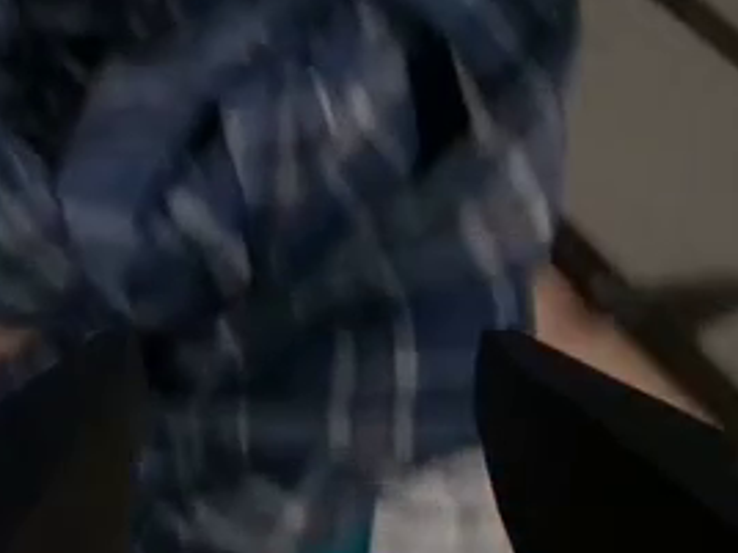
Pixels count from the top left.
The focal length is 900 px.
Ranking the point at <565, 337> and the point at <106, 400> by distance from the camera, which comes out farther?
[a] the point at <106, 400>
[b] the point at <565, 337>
b
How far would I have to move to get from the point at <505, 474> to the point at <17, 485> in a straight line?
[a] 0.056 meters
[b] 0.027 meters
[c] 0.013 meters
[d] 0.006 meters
a
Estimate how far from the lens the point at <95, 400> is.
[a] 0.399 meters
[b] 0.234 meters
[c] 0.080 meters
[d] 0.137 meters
c
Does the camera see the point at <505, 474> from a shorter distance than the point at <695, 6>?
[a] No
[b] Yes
b
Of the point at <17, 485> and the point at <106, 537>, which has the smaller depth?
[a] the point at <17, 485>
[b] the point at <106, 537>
a
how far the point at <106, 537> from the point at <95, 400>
0.014 meters
